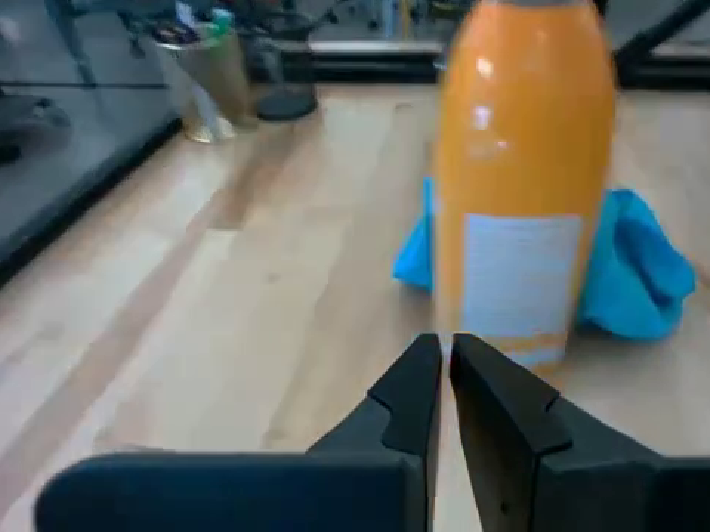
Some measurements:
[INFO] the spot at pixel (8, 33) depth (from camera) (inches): 142
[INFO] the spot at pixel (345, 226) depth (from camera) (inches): 16
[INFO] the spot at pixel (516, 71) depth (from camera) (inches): 7
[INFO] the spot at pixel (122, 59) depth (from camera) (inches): 141
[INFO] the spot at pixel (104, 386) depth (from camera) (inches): 12
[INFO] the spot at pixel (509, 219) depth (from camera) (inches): 8
